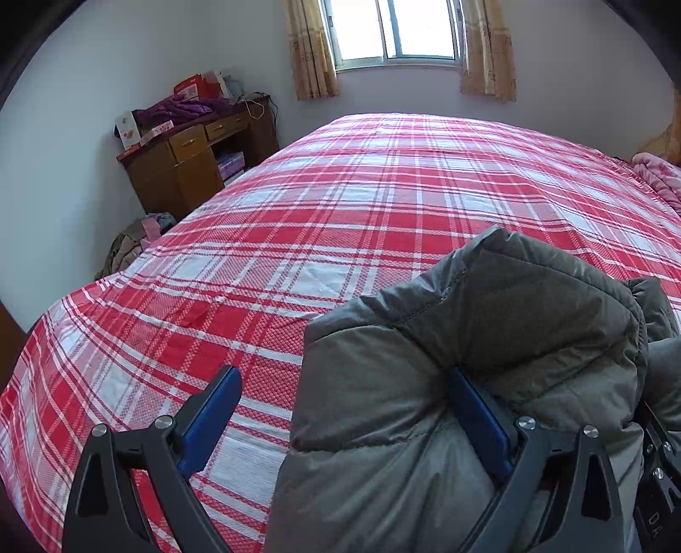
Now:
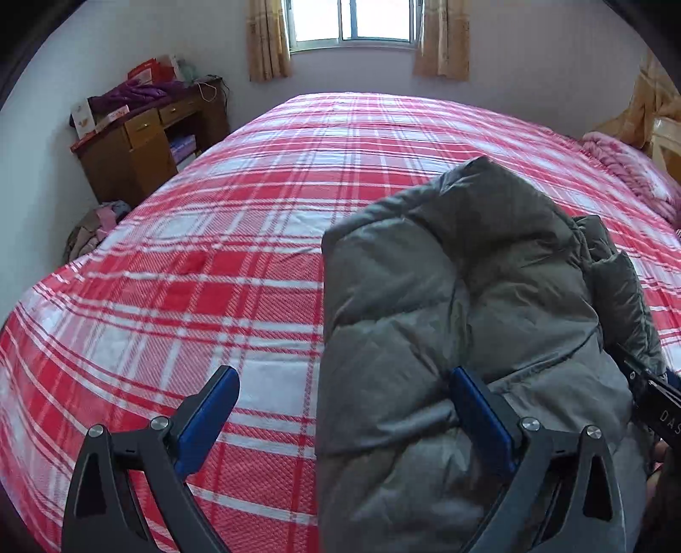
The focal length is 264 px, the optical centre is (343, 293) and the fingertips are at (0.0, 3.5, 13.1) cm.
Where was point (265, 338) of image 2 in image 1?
[248, 418]
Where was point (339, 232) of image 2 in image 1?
[319, 330]
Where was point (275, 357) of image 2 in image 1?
[254, 440]
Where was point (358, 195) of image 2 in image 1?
[383, 243]
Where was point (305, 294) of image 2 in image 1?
[298, 373]
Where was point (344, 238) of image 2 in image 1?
[323, 339]
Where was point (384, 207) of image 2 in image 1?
[372, 310]
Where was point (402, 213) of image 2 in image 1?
[389, 323]
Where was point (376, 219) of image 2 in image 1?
[361, 322]
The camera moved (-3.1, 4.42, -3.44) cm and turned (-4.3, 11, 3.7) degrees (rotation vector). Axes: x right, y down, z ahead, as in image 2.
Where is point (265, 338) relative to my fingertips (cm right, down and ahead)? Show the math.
Same point in image 1: (248, 418)
Lens distortion: too large to triangulate
Estimated depth: about 17.6 cm
Right of the camera: about -5.5 cm
Down from the camera: about 3.2 cm
From the fingertips = (right, down, depth) - fingertips = (-5.5, 3.2, 17.6) - (0.0, 3.5, 13.1) = (-5.5, -0.3, 4.5) cm
Between the fingers? no
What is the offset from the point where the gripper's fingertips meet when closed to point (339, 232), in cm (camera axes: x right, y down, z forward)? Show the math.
Same point in image 1: (319, 330)
Lens distortion: small
Corrected for the turn = (319, 330) rotated by (4.3, -11, -3.7) degrees = (269, 314)
Disparity in y = 314 - 232 = 82 px
Pixels from centre = 314 - 293 = 21 px
Depth = (focal length * move down - pixels from centre * move ahead) / disparity = (264 * 4.42 - 21 * (-3.44)) / 82 = (1166.88 - (-72.24)) / 82 = 1239.12 / 82 = 15.1 cm
Right of the camera = (x - centre x) * depth / focal length = (339 - 343) * 15.1 / 264 = -0.2 cm
Down from the camera = (y - centre y) * depth / focal length = (232 - 293) * 15.1 / 264 = -3.5 cm
From the fingertips = (right, down, depth) - fingertips = (-0.2, -3.5, 15.1) - (0.0, 3.5, 13.1) = (-0.2, -7.0, 2.0) cm
Between the fingers? no
